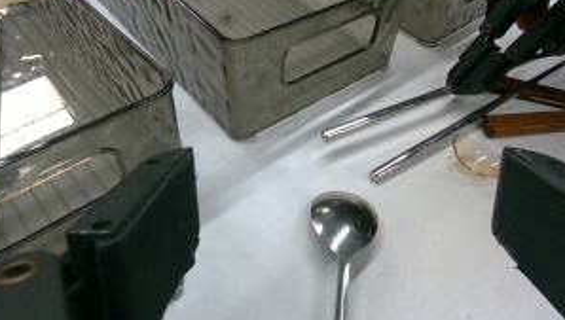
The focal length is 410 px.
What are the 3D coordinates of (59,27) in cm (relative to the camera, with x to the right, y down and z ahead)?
(-16.1, -9.7, 30.4)

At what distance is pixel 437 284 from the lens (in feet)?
0.677

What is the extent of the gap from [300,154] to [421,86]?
121 mm

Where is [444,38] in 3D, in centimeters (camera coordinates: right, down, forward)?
(14.6, -10.9, 35.5)

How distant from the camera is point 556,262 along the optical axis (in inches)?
2.92

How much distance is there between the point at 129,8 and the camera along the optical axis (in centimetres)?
31.0

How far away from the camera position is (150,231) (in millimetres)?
75

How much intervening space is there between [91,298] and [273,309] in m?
0.141

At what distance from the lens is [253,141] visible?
0.267 metres

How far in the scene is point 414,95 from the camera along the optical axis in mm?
303

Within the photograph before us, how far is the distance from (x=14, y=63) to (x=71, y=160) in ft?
0.614

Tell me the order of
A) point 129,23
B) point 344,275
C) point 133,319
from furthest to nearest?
point 129,23 → point 344,275 → point 133,319

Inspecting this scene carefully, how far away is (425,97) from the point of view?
29.2cm

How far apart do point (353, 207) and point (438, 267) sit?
5.5 cm

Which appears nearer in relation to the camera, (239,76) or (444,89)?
(239,76)

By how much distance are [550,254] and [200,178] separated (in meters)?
0.198

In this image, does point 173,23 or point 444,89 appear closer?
point 173,23

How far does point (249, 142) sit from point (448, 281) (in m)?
0.142

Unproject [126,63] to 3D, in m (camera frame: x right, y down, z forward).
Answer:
(-0.083, -0.052, 0.223)

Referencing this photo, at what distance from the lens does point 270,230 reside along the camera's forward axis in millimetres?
225

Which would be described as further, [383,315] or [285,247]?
[285,247]

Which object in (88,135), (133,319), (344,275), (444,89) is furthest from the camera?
(444,89)

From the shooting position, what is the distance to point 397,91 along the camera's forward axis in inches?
11.98
